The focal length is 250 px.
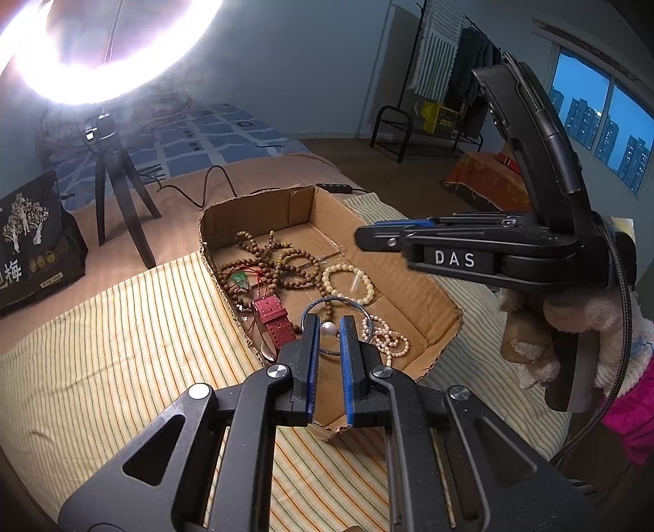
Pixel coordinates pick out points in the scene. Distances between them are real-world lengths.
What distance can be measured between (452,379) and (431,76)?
2045 mm

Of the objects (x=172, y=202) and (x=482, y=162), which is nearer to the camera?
(x=172, y=202)

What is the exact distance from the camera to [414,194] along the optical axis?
4.396 ft

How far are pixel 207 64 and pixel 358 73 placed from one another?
114.9cm

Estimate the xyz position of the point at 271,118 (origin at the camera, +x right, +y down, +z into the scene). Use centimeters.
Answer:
(-38.5, -95.4, 151.2)

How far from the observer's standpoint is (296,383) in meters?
0.074

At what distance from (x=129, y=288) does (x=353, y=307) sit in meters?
0.266

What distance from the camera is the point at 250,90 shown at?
1283mm

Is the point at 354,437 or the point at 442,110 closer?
the point at 354,437

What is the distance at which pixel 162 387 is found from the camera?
0.166m

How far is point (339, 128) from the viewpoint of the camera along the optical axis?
187.7 centimetres

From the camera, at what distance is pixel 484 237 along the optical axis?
0.276 ft

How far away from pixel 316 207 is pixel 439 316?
217 millimetres

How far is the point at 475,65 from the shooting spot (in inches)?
52.59

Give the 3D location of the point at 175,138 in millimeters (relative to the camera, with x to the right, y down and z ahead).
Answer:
(-502, -394, 655)

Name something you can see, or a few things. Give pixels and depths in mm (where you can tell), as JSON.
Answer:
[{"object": "cream bead bracelet", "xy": [348, 282]}, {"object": "thin blue bangle", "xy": [327, 303]}, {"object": "small pearl necklace", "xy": [390, 340]}, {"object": "single pearl", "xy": [328, 328], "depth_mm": 239}, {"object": "red watch strap", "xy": [275, 320], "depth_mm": 181}, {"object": "open cardboard box", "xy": [413, 282], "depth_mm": 257}]

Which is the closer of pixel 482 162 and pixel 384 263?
pixel 384 263

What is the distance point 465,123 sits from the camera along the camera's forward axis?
75.11 inches
